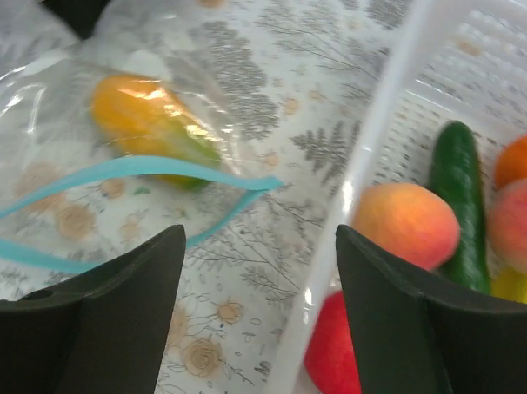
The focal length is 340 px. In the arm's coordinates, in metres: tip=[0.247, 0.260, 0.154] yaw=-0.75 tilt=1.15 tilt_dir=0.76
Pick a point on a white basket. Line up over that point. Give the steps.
White basket: pixel (464, 63)
Where the gripper would land: (239, 258)
Error right in the image ≈ 0.198 m
Error up in the image ≈ 0.172 m
Image right, in the arm's axes = (cos(yaw), sin(yaw)) = (cos(-0.75), sin(-0.75)) = (0.732, -0.682)
Image up, in the arm's axes = (-sin(yaw), cos(yaw)) = (0.682, 0.732)
Move = error right * image right + error up * image up = 0.198 * (0.732, -0.682) + 0.172 * (0.682, 0.732) = (0.262, -0.009) m
Goal = tip + move = (0.247, 0.260) + (0.262, -0.009) = (0.509, 0.251) m
Length of the move = sqrt(0.262^2 + (-0.009)^2) = 0.262 m
Lined up before moving (within 0.02 m)? 0.262 >= 0.02, so no
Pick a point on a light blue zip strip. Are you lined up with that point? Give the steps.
Light blue zip strip: pixel (128, 166)
Where the gripper would land: (239, 258)
Error right in the image ≈ -0.071 m
Error up in the image ≈ 0.045 m
Image right, in the arm's axes = (cos(yaw), sin(yaw)) = (cos(-0.75), sin(-0.75)) = (0.732, -0.682)
Image up, in the arm's axes = (-sin(yaw), cos(yaw)) = (0.682, 0.732)
Move = error right * image right + error up * image up = -0.071 * (0.732, -0.682) + 0.045 * (0.682, 0.732) = (-0.021, 0.081) m
Goal = tip + move = (0.247, 0.260) + (-0.021, 0.081) = (0.226, 0.341) m
Length of the move = sqrt((-0.021)^2 + 0.081^2) = 0.084 m
Lined up (within 0.02 m)? 0.084 >= 0.02, so no
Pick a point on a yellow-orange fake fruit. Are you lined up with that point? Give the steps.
Yellow-orange fake fruit: pixel (142, 116)
Where the gripper would land: (239, 258)
Error right in the image ≈ -0.074 m
Error up in the image ≈ 0.092 m
Image right, in the arm's axes = (cos(yaw), sin(yaw)) = (cos(-0.75), sin(-0.75)) = (0.732, -0.682)
Image up, in the arm's axes = (-sin(yaw), cos(yaw)) = (0.682, 0.732)
Move = error right * image right + error up * image up = -0.074 * (0.732, -0.682) + 0.092 * (0.682, 0.732) = (0.009, 0.118) m
Goal = tip + move = (0.247, 0.260) + (0.009, 0.118) = (0.256, 0.378) m
Length of the move = sqrt(0.009^2 + 0.118^2) = 0.118 m
Lined up (within 0.02 m)? 0.118 >= 0.02, so no
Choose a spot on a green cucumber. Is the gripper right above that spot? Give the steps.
Green cucumber: pixel (455, 176)
Where the gripper would land: (239, 258)
Error right in the image ≈ 0.168 m
Error up in the image ≈ 0.063 m
Image right, in the arm's axes = (cos(yaw), sin(yaw)) = (cos(-0.75), sin(-0.75)) = (0.732, -0.682)
Image up, in the arm's axes = (-sin(yaw), cos(yaw)) = (0.682, 0.732)
Move = error right * image right + error up * image up = 0.168 * (0.732, -0.682) + 0.063 * (0.682, 0.732) = (0.166, -0.068) m
Goal = tip + move = (0.247, 0.260) + (0.166, -0.068) = (0.413, 0.192) m
Length of the move = sqrt(0.166^2 + (-0.068)^2) = 0.179 m
Lined up (within 0.02 m)? 0.179 >= 0.02, so no
